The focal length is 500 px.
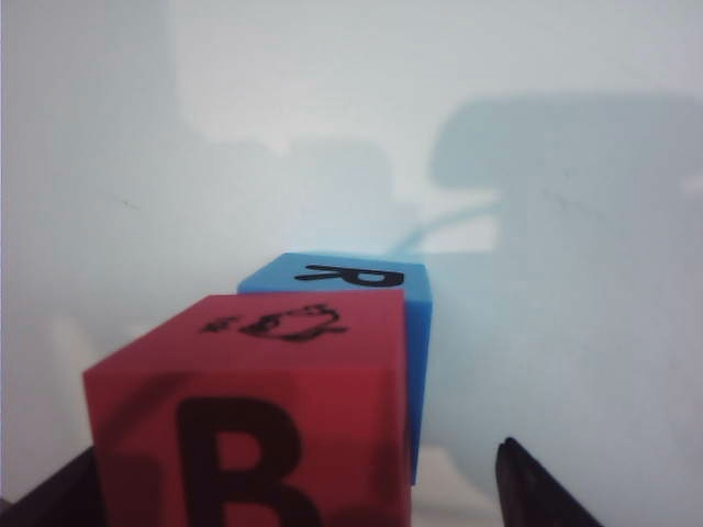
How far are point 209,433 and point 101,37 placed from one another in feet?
0.48

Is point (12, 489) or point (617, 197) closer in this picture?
point (617, 197)

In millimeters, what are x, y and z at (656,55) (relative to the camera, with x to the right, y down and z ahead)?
(88, -61, 148)

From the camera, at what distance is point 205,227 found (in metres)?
0.17

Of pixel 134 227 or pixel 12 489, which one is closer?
pixel 134 227

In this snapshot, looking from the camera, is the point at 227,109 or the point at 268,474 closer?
the point at 268,474

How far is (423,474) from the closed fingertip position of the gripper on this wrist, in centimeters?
10.0

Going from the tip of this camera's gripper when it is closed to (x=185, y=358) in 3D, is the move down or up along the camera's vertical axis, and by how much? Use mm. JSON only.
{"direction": "up", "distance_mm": 21}

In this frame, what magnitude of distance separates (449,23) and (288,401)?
0.13 metres

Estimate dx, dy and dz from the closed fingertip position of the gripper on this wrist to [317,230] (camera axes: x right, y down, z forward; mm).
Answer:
(-5, -48, 73)

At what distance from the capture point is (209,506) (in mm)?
81

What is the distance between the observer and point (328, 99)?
0.527ft

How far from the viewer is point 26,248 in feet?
0.60

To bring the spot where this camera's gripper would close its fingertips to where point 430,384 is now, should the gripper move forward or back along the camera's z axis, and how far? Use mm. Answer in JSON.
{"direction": "forward", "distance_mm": 79}

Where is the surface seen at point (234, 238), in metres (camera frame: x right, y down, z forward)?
(-0.043, -0.008, 0.173)

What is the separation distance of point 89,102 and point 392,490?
16.0cm

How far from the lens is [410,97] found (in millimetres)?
158

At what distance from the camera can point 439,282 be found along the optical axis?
0.551ft

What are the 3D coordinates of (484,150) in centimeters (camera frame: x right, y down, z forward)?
(4.0, -3.5, 15.8)

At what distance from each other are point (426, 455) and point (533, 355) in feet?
0.17

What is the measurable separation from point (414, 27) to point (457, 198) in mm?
54

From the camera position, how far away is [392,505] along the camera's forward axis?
3.13 inches

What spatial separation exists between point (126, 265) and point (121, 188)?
2.7cm

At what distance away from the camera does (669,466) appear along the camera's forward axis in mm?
171

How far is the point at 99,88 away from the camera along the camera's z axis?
168mm

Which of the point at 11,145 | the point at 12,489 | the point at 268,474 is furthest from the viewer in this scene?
the point at 12,489

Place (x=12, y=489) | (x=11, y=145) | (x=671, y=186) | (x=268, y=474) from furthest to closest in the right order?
(x=12, y=489) > (x=11, y=145) > (x=671, y=186) > (x=268, y=474)
